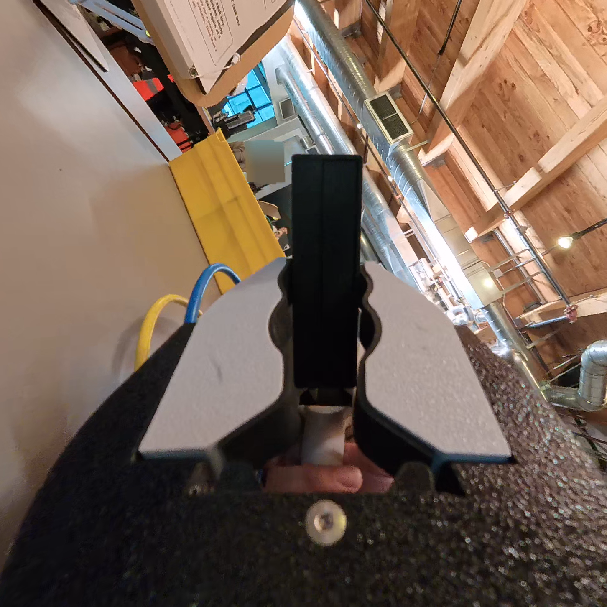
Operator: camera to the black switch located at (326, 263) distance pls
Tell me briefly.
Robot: Approximately 11.7 centimeters.
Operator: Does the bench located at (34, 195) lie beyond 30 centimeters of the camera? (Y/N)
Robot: N.
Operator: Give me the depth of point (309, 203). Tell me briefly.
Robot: About 11.2 centimeters.
